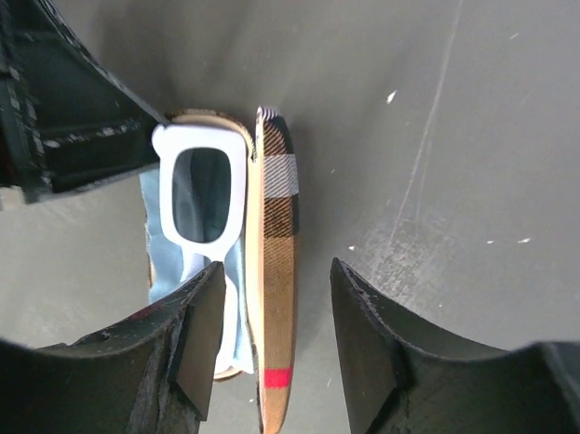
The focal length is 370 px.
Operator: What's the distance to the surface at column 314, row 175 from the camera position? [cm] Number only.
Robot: 21.5
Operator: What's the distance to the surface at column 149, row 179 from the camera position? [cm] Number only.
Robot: 19.2
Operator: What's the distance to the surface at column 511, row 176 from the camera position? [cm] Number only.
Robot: 20.6
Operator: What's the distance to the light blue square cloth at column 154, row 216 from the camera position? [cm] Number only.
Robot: 19.6
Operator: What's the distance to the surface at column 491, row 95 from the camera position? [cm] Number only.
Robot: 20.0
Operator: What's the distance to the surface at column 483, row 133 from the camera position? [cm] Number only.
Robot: 20.3
